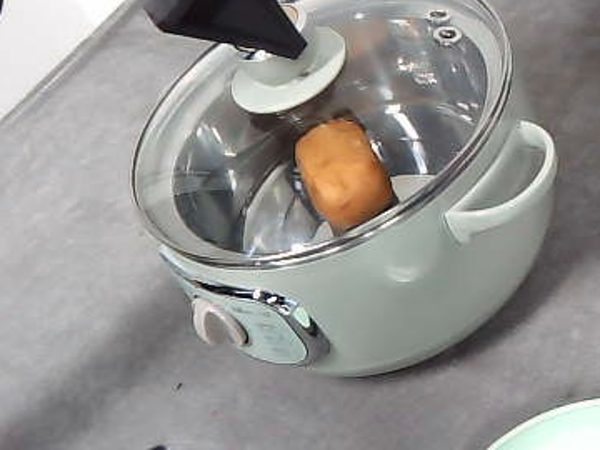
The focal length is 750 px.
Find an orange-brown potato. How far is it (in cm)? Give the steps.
Location: (347, 180)
Opposite edges: (308, 192), (373, 154)
Span in the image = √((373 - 308)² + (192 - 154)²) = 75 px
Actual span ≈ 4.7 cm
Distance from the camera = focal length · actual span / span in the image = 750 · 4.7 / 75 = 47.0 cm
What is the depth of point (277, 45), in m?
0.405
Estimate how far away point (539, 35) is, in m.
0.637
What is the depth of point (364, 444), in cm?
46.3
